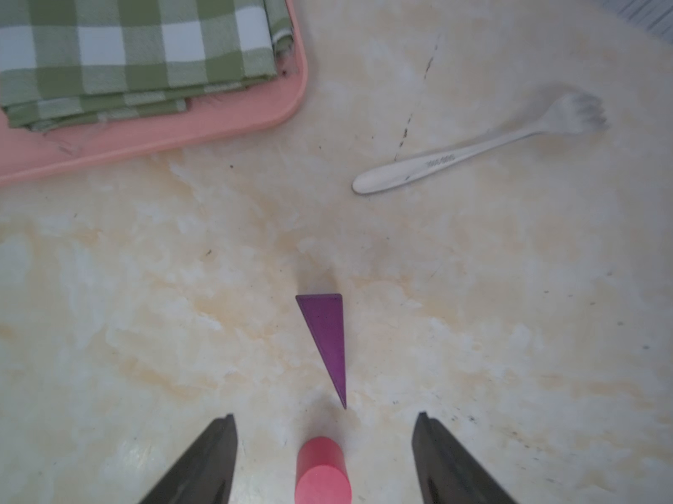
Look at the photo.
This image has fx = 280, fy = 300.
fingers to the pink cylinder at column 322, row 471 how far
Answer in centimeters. 6.9
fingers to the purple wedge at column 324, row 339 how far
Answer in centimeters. 5.9
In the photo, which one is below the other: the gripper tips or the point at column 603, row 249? the gripper tips
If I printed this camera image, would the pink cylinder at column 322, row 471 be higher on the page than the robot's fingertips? no
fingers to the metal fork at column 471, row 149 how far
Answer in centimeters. 18.9
